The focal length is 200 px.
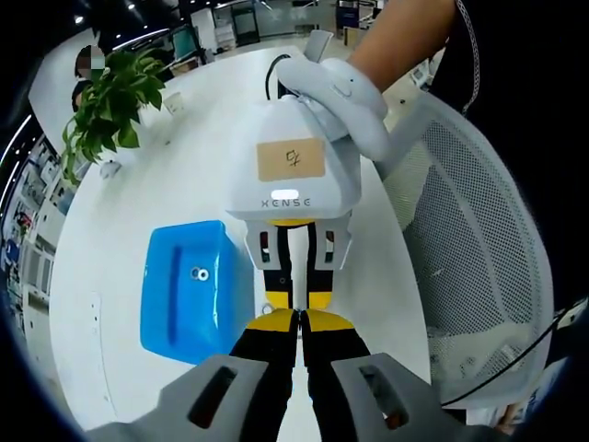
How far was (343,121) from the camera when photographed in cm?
6.6

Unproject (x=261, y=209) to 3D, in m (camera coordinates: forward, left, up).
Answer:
(0.075, 0.014, 0.005)

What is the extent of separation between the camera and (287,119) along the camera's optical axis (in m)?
0.070

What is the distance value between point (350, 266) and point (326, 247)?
0.100 metres

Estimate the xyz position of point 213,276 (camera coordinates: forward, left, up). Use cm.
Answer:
(23.5, 11.4, -7.4)

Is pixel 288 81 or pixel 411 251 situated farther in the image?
pixel 411 251

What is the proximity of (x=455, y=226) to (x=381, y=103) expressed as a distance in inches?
9.72

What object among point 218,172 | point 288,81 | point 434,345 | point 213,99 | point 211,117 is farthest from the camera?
point 213,99

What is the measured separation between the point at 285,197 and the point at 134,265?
35.2cm

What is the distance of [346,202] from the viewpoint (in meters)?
0.077

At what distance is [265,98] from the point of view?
47.4 cm

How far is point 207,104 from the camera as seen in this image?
0.515m

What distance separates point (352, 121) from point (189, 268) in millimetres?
273

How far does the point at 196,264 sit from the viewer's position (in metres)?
0.245

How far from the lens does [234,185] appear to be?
7.4cm

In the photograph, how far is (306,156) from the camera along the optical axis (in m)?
0.070

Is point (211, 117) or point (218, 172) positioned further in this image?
point (211, 117)

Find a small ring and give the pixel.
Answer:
(202, 273)

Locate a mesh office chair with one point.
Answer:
[469,277]
